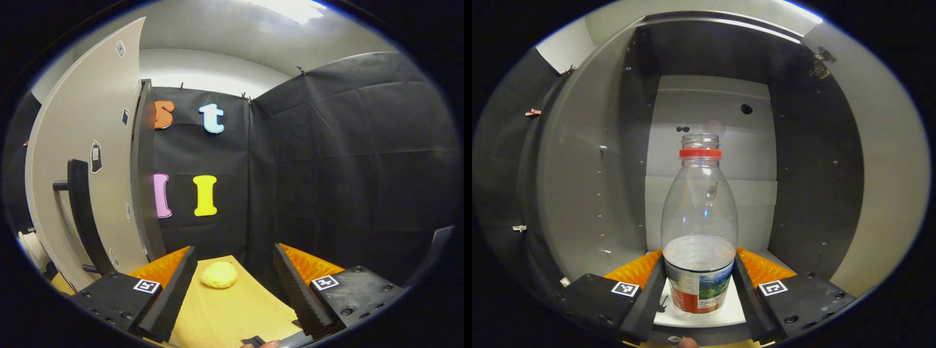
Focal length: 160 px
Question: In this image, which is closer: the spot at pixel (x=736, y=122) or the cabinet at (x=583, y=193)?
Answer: the cabinet at (x=583, y=193)

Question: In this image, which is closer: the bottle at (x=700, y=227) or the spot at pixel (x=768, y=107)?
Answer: the bottle at (x=700, y=227)

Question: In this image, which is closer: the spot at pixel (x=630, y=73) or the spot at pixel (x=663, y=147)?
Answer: the spot at pixel (x=630, y=73)

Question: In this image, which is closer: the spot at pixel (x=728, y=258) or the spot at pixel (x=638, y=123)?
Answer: the spot at pixel (x=728, y=258)

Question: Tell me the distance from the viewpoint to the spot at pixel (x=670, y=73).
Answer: 0.390 m

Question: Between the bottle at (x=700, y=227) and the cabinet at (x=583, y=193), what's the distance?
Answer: 0.139 m

